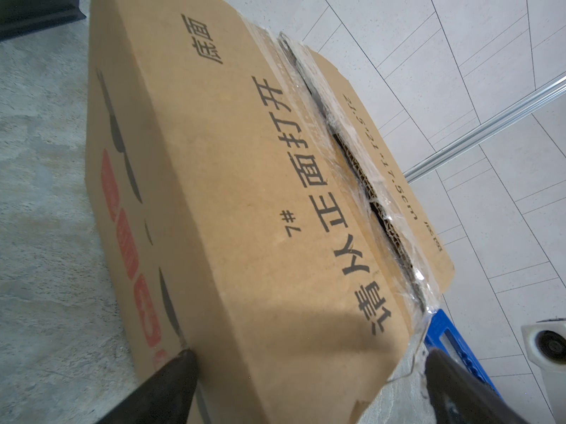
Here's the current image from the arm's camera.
Input: How far do I need to slide sideways to line up with the box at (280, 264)?
Output: 1.1 cm to the left
Input: How far forward, along the gripper's axis, is the box from the tips of the jaws?
Output: ~1.5 cm
Input: how much up/down does the arm need to go, in the tool frame, to face the box straight on
Output: 3.4 cm up
